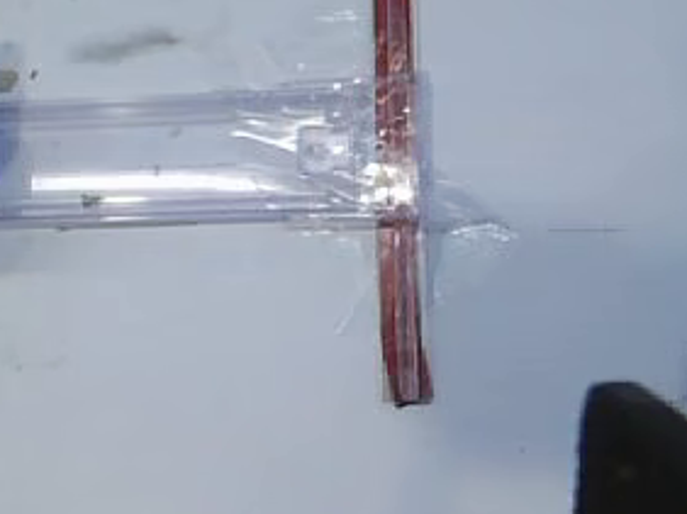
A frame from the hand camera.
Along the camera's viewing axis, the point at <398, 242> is 31.6 cm out.
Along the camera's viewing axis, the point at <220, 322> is 31.6 cm out.
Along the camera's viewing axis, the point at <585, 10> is 32.1 cm out.
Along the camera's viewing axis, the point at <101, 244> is 32.2 cm out.
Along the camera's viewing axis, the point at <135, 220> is 32.2 cm out.
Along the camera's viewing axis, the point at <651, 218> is 31.1 cm out.
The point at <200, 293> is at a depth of 31.8 cm.
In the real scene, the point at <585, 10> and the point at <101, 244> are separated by 14.4 cm, point to point.
